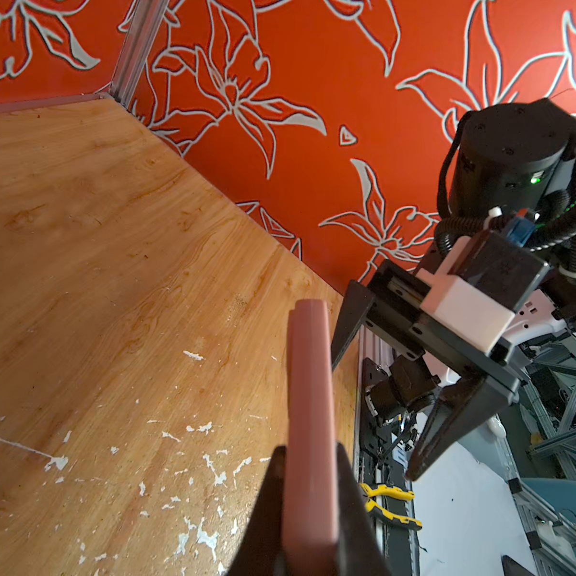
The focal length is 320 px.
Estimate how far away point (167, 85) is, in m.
0.708
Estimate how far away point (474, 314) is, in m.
0.144
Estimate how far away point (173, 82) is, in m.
0.703
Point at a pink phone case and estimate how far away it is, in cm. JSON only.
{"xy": [311, 486], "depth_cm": 6.8}
